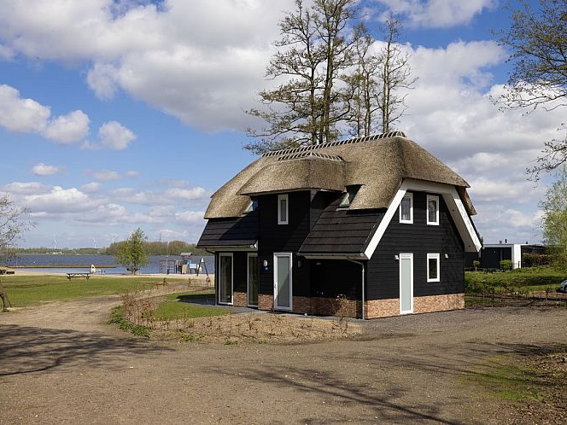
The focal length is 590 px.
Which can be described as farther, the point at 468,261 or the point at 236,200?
the point at 468,261

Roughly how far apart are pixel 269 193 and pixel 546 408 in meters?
17.2

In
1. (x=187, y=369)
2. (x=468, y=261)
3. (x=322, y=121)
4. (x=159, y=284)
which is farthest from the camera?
(x=468, y=261)

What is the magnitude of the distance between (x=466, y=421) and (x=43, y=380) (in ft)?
26.1

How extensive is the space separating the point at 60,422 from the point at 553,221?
4086 centimetres

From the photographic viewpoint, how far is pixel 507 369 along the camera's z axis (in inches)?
500

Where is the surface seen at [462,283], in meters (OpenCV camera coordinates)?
(8.35, 3.33, 27.29)

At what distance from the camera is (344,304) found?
23.1 m

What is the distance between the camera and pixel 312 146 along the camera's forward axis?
3270 cm

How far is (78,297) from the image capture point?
115ft

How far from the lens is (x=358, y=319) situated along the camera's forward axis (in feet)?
73.6

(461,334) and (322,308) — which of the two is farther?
(322,308)

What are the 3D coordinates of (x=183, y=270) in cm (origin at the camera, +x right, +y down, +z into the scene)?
(-1237, 721, 7263)

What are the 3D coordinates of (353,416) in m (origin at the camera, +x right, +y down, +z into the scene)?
(1.04, 3.04, 8.76)

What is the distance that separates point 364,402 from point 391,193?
552 inches

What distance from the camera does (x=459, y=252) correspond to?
89.8 ft

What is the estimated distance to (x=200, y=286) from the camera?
145 feet

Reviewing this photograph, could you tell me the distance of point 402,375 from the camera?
11.9 meters

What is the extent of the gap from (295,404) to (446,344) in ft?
26.8

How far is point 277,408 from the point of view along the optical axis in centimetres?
921

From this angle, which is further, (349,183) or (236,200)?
(236,200)

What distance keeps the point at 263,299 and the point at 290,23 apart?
18794 mm

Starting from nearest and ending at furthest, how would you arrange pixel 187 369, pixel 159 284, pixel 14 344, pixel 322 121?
pixel 187 369
pixel 14 344
pixel 322 121
pixel 159 284
